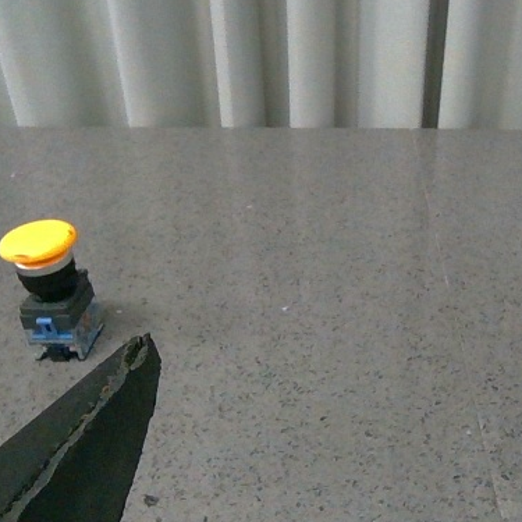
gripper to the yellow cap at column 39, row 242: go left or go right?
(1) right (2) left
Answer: 2
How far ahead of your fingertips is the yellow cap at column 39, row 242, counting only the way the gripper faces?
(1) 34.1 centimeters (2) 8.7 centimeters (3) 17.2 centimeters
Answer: 3
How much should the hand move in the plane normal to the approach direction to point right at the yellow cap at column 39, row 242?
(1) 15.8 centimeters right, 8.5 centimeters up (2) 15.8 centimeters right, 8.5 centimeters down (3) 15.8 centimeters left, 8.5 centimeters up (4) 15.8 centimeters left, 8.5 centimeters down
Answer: 4
